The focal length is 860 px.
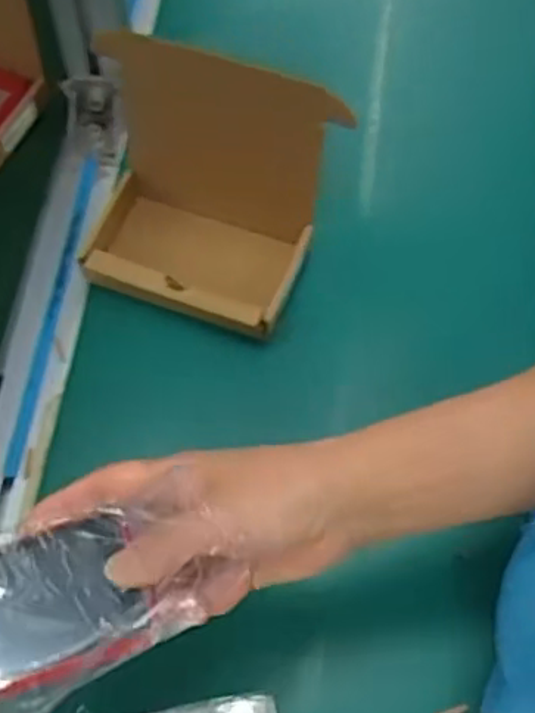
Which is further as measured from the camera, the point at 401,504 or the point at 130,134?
the point at 130,134

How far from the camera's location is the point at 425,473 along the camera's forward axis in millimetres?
357

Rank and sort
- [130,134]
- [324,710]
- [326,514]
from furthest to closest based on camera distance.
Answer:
1. [130,134]
2. [324,710]
3. [326,514]

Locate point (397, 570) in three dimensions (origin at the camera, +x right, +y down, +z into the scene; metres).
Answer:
(0.072, 0.120, 0.473)

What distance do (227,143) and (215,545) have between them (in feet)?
0.963

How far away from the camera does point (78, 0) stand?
0.573m

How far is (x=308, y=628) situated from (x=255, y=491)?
155mm

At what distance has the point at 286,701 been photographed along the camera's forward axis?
17.71 inches

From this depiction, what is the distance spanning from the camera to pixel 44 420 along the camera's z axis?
0.527 metres

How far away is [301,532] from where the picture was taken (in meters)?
0.353

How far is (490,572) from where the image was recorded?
468 mm

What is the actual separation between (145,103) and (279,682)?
1.158 ft

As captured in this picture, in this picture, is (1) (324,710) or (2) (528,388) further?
(1) (324,710)

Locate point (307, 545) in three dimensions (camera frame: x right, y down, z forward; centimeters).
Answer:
(1.7, 8.0, 35.7)

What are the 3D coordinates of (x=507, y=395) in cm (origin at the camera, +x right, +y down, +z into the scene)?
(10.2, 1.7, 37.1)

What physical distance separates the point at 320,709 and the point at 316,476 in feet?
0.560

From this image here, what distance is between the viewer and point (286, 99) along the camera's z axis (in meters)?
0.503

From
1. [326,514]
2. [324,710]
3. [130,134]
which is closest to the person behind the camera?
[326,514]

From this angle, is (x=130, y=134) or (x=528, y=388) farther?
(x=130, y=134)

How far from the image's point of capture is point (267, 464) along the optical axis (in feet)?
1.157

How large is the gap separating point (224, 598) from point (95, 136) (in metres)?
0.404

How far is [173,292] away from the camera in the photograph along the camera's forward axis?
549 millimetres
